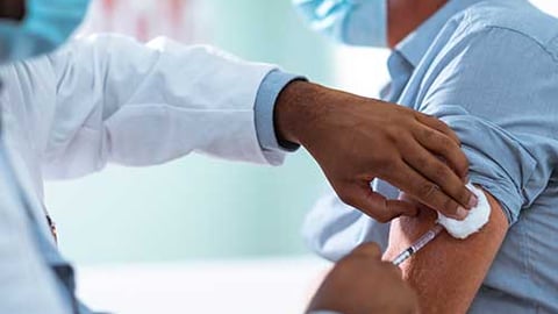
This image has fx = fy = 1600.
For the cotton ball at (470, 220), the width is 0.04 m.
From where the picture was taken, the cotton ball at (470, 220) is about 1.32 m away.
